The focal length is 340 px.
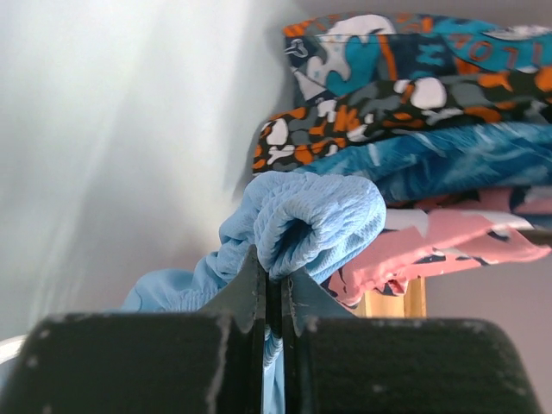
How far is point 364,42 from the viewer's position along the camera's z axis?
406mm

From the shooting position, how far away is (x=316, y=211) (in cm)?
10.3

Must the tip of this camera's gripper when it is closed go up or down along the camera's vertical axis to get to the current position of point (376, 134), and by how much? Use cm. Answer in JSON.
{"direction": "up", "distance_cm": 10.0}

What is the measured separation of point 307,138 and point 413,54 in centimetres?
15.5

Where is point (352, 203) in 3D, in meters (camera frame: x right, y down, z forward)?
(0.024, -0.002, 0.112)

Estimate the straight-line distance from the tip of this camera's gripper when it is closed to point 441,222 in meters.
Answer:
0.219

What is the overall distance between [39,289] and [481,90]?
460 mm

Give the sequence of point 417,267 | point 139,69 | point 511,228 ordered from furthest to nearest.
point 417,267 > point 139,69 > point 511,228

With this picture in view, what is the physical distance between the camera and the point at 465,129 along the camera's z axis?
0.320m

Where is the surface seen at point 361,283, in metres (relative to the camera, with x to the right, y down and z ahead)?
(0.089, 0.079, 0.360)

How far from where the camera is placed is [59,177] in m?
0.328

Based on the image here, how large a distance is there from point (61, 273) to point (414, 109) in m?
0.392

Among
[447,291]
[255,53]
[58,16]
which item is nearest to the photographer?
[58,16]

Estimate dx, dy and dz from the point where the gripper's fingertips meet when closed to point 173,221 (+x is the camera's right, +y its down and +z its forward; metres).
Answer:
(-0.126, -0.003, 0.260)

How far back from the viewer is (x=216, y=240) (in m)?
0.450

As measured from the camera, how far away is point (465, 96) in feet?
1.046

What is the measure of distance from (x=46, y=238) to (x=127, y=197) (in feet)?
0.281

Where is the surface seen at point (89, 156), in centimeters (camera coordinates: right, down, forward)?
(-19.6, -5.5, 34.5)

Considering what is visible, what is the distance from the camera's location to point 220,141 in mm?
449

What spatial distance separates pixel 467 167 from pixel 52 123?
1.343 ft

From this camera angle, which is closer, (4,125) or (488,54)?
(4,125)

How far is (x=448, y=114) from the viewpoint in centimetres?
33.1

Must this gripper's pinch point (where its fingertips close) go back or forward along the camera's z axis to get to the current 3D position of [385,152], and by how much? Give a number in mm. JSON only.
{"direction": "forward", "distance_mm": 207}

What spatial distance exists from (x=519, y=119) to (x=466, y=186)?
0.256 feet

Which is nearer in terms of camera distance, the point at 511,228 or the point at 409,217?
the point at 511,228

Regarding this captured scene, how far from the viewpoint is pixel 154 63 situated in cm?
38.7
